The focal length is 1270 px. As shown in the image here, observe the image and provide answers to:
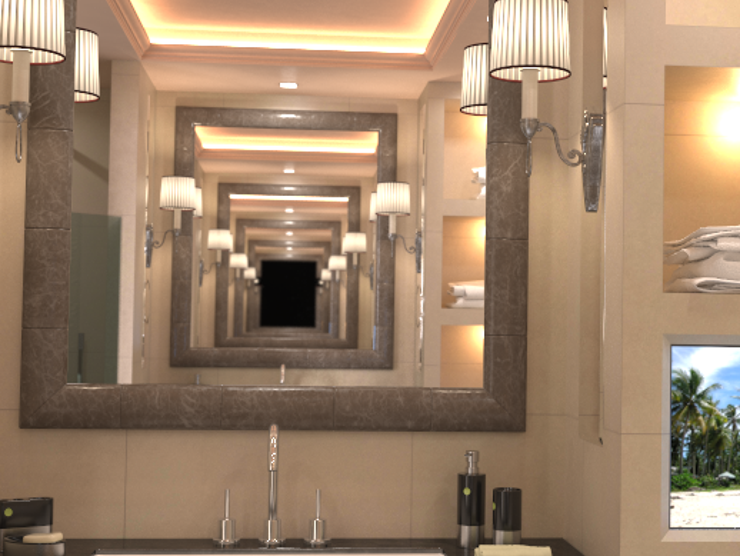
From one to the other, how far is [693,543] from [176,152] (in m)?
1.39

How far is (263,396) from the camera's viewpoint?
283cm

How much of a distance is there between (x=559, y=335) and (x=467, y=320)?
0.22 meters

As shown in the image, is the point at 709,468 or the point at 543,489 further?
the point at 543,489

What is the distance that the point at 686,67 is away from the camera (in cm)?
247

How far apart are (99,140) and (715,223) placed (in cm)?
139

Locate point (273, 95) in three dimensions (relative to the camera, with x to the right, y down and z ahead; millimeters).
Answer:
(-217, -414, 2876)

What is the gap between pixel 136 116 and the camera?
2856mm

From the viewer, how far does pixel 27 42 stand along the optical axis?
253 centimetres

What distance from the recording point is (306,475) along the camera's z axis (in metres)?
2.87

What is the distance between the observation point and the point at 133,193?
2850 mm

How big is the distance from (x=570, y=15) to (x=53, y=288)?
1.33 metres

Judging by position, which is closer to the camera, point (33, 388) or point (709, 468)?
point (709, 468)

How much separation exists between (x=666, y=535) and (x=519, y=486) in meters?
0.53

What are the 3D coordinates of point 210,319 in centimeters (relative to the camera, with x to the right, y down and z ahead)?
(-36, 9, 285)

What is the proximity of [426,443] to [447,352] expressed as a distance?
22cm

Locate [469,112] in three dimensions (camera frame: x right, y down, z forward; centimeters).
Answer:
(23, -38, 290)

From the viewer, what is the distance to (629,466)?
2421mm

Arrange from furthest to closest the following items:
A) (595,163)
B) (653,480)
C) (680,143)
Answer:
(680,143) > (595,163) > (653,480)

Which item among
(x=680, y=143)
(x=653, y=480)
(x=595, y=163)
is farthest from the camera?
(x=680, y=143)

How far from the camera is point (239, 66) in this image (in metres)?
2.87

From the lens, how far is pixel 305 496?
2870mm
